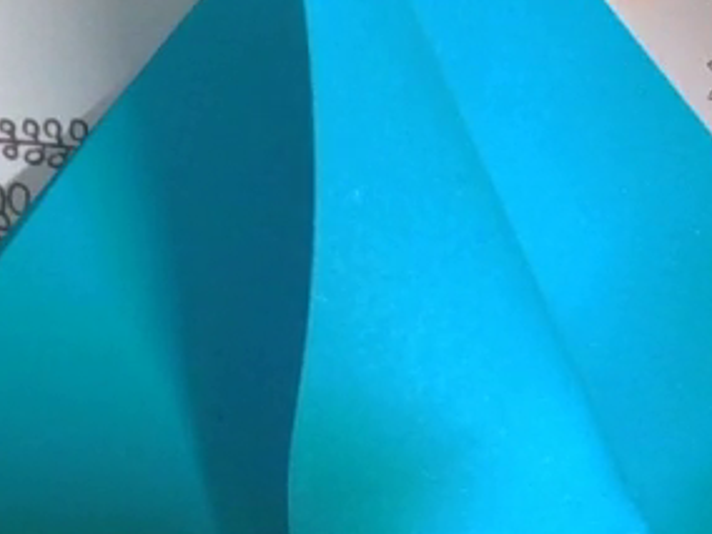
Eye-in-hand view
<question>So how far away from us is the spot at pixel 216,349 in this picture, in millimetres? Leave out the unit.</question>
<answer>82</answer>
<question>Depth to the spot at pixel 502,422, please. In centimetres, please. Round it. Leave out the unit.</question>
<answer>10</answer>
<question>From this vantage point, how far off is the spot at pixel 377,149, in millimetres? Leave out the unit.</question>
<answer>92</answer>
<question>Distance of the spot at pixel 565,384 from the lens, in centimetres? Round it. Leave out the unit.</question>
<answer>10</answer>
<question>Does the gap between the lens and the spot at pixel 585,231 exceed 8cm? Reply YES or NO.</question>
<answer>YES</answer>
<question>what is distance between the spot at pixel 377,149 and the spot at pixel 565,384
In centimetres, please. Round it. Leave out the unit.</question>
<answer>3</answer>
